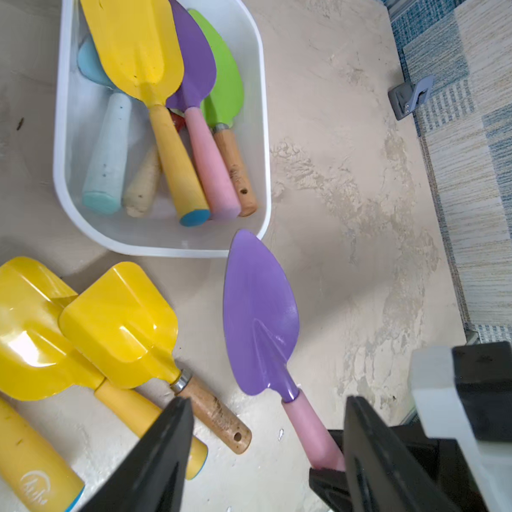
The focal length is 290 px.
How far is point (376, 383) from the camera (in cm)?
42.0
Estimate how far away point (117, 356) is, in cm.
21.0
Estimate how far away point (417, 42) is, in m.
0.649
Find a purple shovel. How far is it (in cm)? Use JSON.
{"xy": [262, 326], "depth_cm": 18.2}
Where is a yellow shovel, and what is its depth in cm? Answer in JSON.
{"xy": [120, 322], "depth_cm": 21.3}
